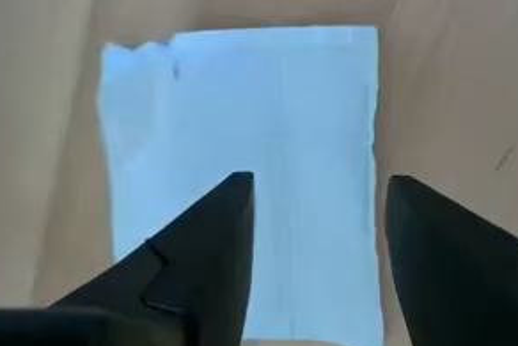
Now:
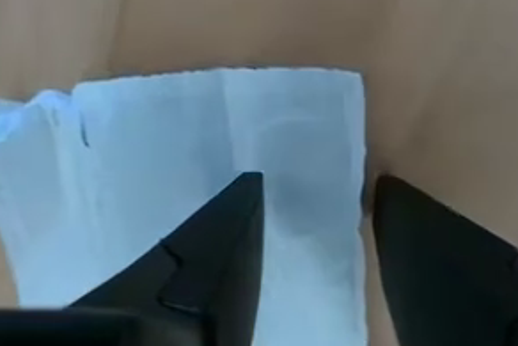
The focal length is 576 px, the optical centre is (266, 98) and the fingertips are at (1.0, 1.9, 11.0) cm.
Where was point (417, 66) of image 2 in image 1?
[418, 23]
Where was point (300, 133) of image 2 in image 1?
[331, 72]
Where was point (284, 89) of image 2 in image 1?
[320, 43]
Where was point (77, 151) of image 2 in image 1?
[168, 86]
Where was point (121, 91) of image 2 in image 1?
[204, 41]
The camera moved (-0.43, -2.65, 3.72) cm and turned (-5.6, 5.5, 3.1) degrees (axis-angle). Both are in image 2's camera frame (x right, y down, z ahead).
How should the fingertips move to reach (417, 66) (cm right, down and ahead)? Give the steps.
Match in image 1: (418, 23)
Lens distortion: small
Without the rotation = (418, 23) rotated by (5.6, -5.5, -3.1) degrees = (357, -40)
Parallax in y = -40 − 66 = -106 px
Pixels from centre = -40 − 98 = -138 px
Depth = (focal length × move down − pixels from centre × move ahead) / parallax = (576 × (-2.65) − (-138) × 3.72) / (-106) = (-1526.4 − (-513.36)) / (-106) = -1013.04 / (-106) = 9.6 cm
Right of the camera = (x − centre x) × depth / focal length = (417 − 266) × 9.6 / 576 = 2.5 cm
Down from the camera = (y − centre y) × depth / focal length = (66 − 98) × 9.6 / 576 = -0.5 cm
Offset = (right, down, depth) − fingertips = (2.5, -0.5, 9.6) − (1.0, 1.9, 11.0) = (1.5, -2.4, -1.4) cm
Between the fingers? no
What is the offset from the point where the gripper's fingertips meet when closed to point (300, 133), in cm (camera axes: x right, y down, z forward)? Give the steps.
Match in image 1: (331, 72)
Lens distortion: small
Without the rotation = (331, 72) rotated by (5.6, -5.5, -3.1) degrees = (273, 13)
Parallax in y = 13 − 133 = -120 px
Pixels from centre = 13 − 98 = -85 px
Depth = (focal length × move down − pixels from centre × move ahead) / parallax = (576 × (-2.65) − (-85) × 3.72) / (-120) = (-1526.4 − (-316.2)) / (-120) = -1210.2 / (-120) = 10.1 cm
Right of the camera = (x − centre x) × depth / focal length = (300 − 266) × 10.1 / 576 = 0.6 cm
Down from the camera = (y − centre y) × depth / focal length = (133 − 98) × 10.1 / 576 = 0.6 cm
Offset = (right, down, depth) − fingertips = (0.6, 0.6, 10.1) − (1.0, 1.9, 11.0) = (-0.4, -1.3, -0.9) cm
Between the fingers? maybe
